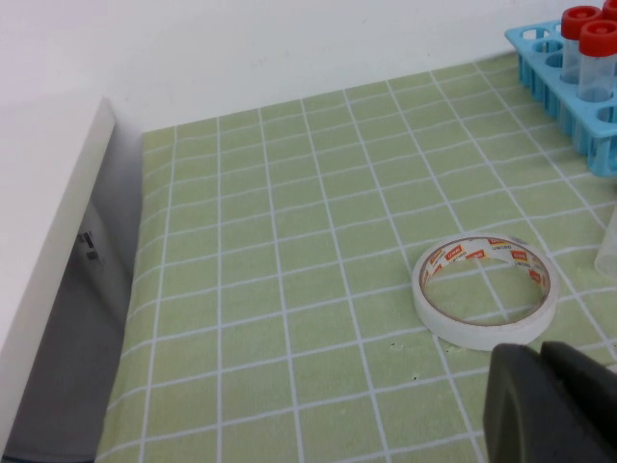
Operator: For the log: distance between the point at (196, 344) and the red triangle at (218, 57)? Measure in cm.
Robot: not in this picture
Operator: Report the point-to-point distance between the point at (212, 44) and the point at (21, 283). Measure in cm.
Robot: 34.5 cm
Operator: Do you see a white tape roll anywhere? Yes or no?
Robot: yes
Operator: what is distance of the green gridded desk at (288, 288) to the camera
Measure in cm.
Robot: 45.7 cm
Operator: How far does the point at (27, 347) lie from the point of view of this shot? Measure in cm.
Robot: 40.6 cm
